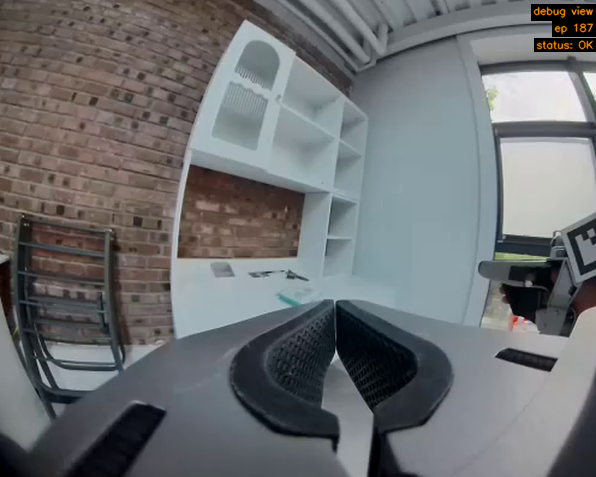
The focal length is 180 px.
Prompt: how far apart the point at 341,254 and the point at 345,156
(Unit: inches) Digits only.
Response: 27.4

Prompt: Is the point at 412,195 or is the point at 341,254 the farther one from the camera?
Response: point at 341,254

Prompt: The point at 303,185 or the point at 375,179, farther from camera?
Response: point at 375,179

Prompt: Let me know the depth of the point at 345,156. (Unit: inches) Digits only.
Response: 46.3

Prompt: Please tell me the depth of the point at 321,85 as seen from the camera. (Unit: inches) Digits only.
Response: 33.7

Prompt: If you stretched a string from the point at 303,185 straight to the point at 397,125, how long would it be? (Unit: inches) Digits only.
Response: 35.1

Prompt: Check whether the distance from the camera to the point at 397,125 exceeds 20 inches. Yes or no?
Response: Yes.

